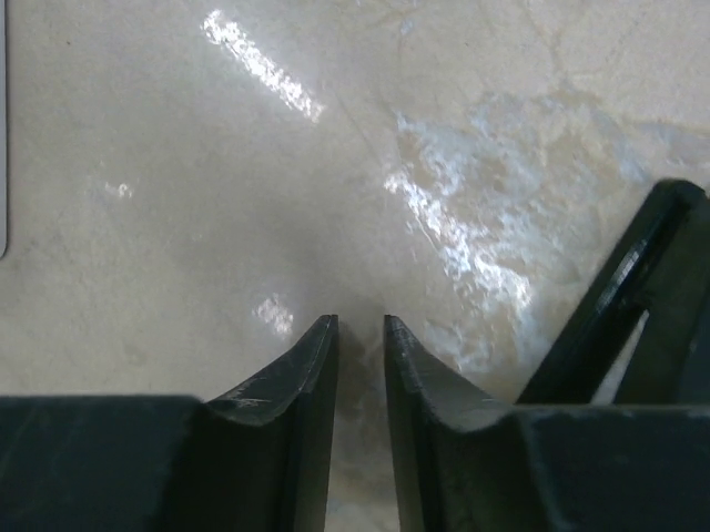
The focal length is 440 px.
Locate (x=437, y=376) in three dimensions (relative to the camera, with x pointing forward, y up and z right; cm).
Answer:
(9.2, -2.2, 1.5)

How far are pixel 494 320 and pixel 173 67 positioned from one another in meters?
0.142

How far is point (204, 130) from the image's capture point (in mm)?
148

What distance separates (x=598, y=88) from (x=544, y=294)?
0.074 metres

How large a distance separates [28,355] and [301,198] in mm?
114

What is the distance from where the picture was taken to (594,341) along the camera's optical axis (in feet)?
0.500

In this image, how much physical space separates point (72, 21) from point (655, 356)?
0.208 metres

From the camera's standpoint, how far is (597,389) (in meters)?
0.157

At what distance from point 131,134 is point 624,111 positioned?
170 millimetres

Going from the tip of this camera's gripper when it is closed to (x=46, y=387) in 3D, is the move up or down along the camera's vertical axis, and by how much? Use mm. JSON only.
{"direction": "down", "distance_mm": 24}

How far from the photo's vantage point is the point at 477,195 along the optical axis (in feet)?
0.502

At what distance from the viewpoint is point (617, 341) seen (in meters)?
0.152

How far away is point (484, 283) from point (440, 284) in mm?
16

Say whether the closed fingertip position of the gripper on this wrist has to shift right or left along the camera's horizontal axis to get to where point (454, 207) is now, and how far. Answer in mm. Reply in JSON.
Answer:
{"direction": "right", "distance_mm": 33}

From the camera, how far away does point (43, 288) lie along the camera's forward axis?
0.153 meters

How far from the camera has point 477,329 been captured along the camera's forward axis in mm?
158

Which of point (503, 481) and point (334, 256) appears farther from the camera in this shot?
point (334, 256)

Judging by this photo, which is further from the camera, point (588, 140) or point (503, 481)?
point (588, 140)

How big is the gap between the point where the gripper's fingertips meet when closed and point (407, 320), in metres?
0.019

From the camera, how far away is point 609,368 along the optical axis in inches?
6.14

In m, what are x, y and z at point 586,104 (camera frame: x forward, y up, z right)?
(0.150, 0.058, 0.077)

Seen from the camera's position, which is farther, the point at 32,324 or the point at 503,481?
the point at 32,324

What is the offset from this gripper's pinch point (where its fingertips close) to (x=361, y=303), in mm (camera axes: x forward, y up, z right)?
(7, 7, 0)

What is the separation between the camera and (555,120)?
0.151 meters

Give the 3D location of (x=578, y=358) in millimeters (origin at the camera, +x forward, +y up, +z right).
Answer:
(153, -30, 76)
